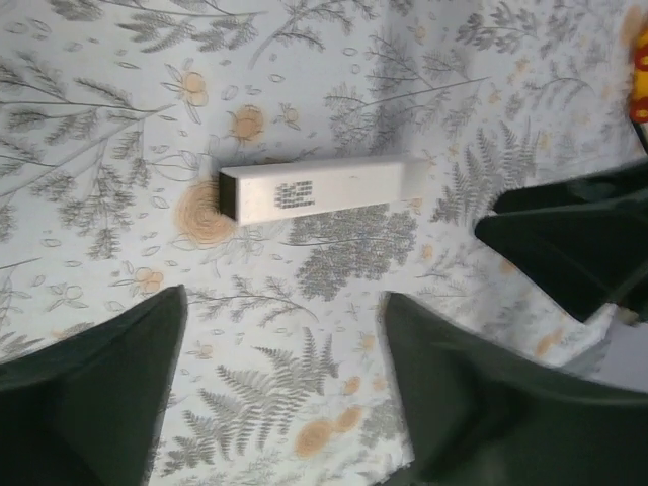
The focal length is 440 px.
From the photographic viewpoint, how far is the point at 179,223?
0.24 metres

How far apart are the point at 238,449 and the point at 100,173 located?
23.4cm

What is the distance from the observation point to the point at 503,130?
0.40 meters

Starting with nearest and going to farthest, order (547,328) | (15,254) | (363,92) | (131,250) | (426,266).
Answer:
(15,254) < (131,250) < (363,92) < (426,266) < (547,328)

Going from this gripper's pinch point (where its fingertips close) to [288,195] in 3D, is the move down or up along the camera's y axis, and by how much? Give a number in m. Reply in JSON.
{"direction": "up", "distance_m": 0.047}

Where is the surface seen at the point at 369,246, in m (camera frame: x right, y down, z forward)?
(0.034, 0.003, 0.344)

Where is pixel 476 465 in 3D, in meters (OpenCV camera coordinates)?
(0.028, 0.041, 0.082)

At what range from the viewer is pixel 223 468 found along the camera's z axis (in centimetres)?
32.5

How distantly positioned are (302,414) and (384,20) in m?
0.30

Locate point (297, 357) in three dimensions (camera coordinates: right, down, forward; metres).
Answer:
(-0.021, 0.089, 0.335)

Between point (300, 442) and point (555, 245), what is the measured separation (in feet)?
0.85

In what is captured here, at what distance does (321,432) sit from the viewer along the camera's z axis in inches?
15.21

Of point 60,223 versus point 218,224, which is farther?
point 218,224

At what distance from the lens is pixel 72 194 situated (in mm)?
201

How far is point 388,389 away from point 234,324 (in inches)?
8.15

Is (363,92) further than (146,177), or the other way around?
(363,92)

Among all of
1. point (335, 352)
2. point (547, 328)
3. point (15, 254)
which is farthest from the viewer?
point (547, 328)

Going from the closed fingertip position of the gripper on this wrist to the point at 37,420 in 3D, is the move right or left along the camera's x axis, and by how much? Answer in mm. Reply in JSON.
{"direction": "left", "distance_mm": 28}

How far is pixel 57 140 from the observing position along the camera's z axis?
0.19 m

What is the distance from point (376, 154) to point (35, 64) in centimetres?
21.4

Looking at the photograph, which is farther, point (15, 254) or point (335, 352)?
point (335, 352)

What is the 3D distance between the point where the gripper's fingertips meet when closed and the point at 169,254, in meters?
0.12

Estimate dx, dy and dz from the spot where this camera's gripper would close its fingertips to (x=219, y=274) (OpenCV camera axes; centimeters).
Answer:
(-5.1, 0.0, 11.9)

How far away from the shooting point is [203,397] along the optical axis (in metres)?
0.29

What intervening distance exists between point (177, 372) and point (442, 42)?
29.4 cm

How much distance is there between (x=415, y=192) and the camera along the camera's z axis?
341 millimetres

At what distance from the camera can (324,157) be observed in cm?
28.9
